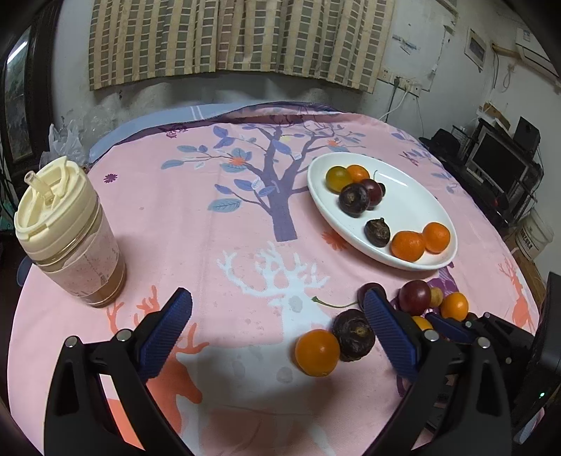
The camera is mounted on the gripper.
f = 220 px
**Question:** Identify whichever of point (366,112) and point (226,223) lies farther from the camera.
A: point (366,112)
B: point (226,223)
**Answer:** A: point (366,112)

**Question:** Identify whichever of point (329,351) and point (217,49) lies farther from the camera.
A: point (217,49)
B: point (329,351)
**Answer:** A: point (217,49)

**Question:** Identify whichever of point (343,159) and point (279,357) lies farther from the camera.
A: point (343,159)
B: point (279,357)
**Answer:** A: point (343,159)

**Question:** I'd like the distance from the camera to point (434,117).
A: 0.595m
B: 1.005m
**Answer:** B: 1.005m

**Question:** what is distance between point (434,117) and point (329,351)
A: 2.270m
B: 1.091m
C: 1.574m
D: 3.274m
**Answer:** C: 1.574m

